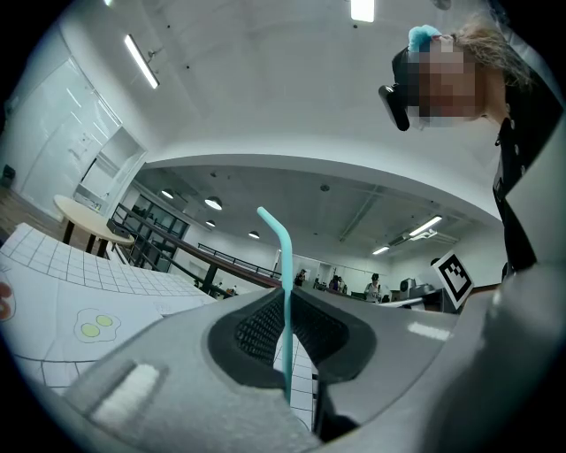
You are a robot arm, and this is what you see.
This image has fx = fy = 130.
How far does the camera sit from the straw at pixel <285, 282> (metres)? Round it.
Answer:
around 0.10 m
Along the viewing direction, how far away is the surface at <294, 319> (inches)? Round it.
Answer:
around 4 in
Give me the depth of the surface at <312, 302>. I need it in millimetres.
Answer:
around 80 mm
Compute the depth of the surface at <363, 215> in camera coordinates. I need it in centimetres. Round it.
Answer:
around 384 cm
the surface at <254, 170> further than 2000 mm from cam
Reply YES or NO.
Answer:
YES
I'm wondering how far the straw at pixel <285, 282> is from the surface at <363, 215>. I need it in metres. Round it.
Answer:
around 4.49 m
